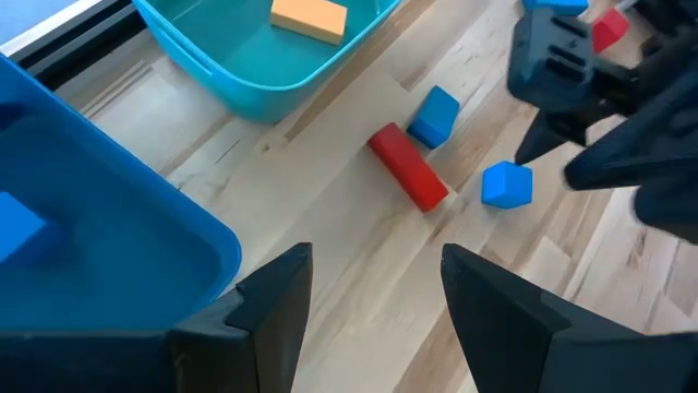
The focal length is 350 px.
Prompt: Per the end effector's camera, does it need to go up or down to point at the orange block seen at (309, 16)?
A: up
B: down
Response: A

Prompt: how much to nudge the hand left or right for the orange block seen at (309, 16)
A: 4.5 centimetres right
B: 4.5 centimetres left
Response: B

Prompt: What is the remaining forward travel for the fingers to reach the orange block seen at (309, 16)?
A: 10.7 centimetres
B: 22.3 centimetres
C: 5.1 centimetres
Response: B

